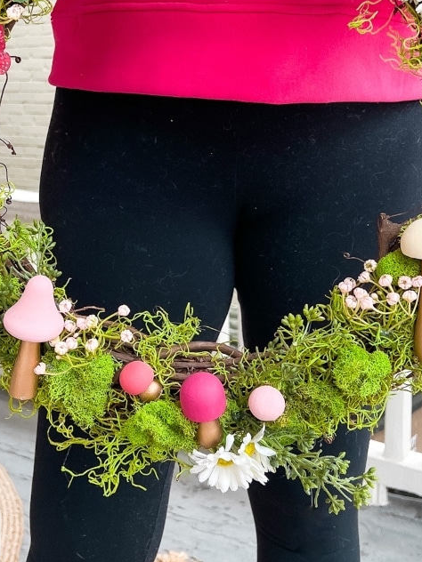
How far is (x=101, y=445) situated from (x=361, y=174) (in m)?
0.30

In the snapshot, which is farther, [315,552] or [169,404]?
[315,552]

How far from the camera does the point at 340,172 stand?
67cm

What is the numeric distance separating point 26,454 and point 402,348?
5.28 ft

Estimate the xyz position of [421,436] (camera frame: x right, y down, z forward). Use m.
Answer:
(0.68, 0.50, 2.81)

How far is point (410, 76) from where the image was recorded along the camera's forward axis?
697 millimetres

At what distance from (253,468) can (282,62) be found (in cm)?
31

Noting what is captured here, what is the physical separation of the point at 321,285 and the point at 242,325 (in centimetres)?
11

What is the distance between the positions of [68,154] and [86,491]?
0.88ft

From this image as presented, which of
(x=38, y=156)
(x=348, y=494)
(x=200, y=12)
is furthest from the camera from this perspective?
(x=38, y=156)

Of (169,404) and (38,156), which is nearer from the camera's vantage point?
(169,404)

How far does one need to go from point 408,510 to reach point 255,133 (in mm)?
1432

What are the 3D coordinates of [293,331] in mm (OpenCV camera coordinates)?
(65, 39, 675)

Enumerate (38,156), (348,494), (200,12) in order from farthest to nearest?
(38,156) → (348,494) → (200,12)

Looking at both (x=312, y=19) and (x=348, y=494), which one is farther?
(x=348, y=494)

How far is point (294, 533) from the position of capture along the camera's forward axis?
31.3 inches

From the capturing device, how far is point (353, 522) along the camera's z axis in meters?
0.83

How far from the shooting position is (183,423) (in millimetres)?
665

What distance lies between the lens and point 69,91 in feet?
2.30

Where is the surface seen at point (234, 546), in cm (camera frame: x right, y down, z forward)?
(5, 52, 173)

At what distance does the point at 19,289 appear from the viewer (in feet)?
2.15

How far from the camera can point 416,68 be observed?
664 millimetres

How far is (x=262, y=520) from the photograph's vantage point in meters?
0.82
